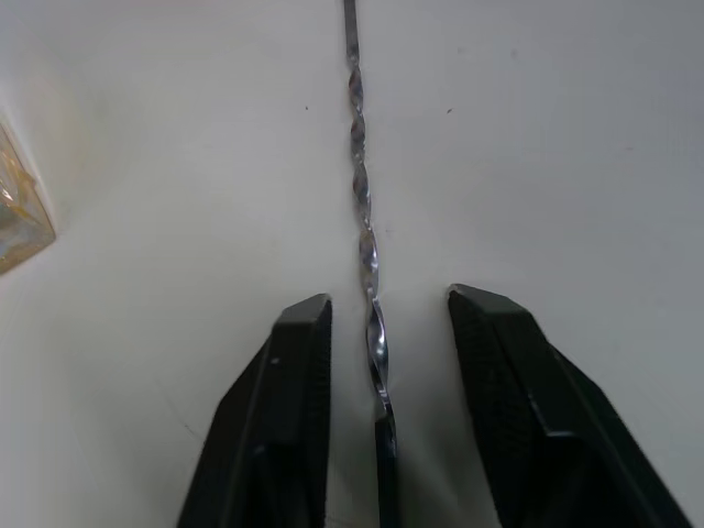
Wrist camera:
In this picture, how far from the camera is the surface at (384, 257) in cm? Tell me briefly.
About 11.1 cm from the camera.
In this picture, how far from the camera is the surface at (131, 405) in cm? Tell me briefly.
About 10.1 cm from the camera.
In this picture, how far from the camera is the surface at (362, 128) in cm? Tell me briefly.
About 13.1 cm from the camera.
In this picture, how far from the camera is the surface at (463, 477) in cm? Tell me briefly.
About 8.4 cm from the camera.
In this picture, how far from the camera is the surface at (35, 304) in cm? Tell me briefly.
About 12.0 cm from the camera.
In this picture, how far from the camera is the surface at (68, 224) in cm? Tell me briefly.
About 13.3 cm from the camera.
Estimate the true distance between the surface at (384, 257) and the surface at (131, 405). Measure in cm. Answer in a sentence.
They're about 7.0 cm apart.
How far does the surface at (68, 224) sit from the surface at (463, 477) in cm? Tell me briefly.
13.1 cm or so.
